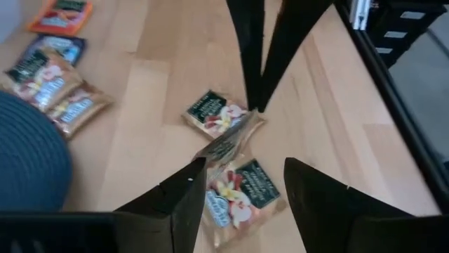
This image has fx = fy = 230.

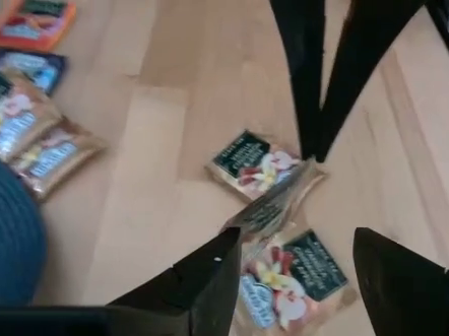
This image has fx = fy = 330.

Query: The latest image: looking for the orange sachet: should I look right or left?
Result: left
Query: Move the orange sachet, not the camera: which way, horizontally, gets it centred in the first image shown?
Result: right
